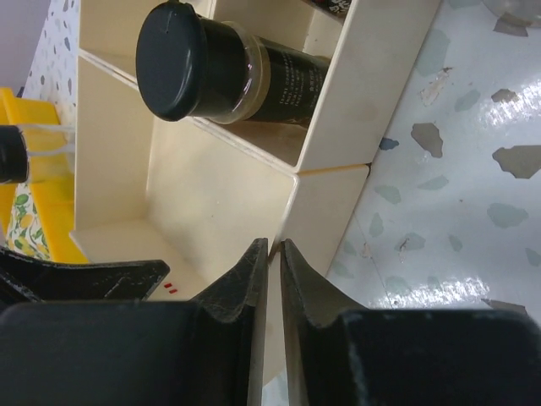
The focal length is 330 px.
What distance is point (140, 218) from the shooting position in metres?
0.353

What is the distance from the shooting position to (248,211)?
0.255m

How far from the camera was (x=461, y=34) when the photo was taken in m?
0.151

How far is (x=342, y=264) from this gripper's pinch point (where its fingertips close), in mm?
77

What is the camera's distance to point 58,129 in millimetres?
366

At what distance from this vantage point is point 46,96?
0.519 meters

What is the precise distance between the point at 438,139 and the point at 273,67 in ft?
0.297

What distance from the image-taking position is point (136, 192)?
1.114ft

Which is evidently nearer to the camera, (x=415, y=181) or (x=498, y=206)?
(x=498, y=206)

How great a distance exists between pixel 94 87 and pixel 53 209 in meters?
0.242

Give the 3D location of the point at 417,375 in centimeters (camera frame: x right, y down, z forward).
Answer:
(1.3, 1.5, 3.0)

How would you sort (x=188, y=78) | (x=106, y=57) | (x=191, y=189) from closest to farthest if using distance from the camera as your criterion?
1. (x=188, y=78)
2. (x=106, y=57)
3. (x=191, y=189)

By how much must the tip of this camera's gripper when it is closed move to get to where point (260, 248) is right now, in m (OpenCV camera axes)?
(-0.005, -0.002, -0.017)

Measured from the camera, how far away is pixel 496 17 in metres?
0.142

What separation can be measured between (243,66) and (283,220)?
0.206 ft

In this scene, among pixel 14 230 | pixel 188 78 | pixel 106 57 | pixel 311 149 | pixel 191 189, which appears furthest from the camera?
pixel 14 230

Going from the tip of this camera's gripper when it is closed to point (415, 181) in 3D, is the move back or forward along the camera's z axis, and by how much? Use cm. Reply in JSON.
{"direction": "forward", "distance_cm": 2.5}

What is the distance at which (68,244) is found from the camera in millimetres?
425

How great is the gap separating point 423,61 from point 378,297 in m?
0.131

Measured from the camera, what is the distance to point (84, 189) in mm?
297

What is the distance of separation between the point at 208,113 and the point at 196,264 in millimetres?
210

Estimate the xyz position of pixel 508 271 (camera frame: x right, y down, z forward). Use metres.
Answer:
(0.108, 0.030, 0.153)

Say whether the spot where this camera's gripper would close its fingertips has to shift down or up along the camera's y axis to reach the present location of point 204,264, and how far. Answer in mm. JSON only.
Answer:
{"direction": "down", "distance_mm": 33}

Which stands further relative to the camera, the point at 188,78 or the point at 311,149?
the point at 311,149

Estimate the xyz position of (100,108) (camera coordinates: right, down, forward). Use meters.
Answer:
(-0.148, -0.083, 0.275)

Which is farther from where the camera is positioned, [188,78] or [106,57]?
[106,57]

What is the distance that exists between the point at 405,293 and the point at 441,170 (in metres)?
0.071
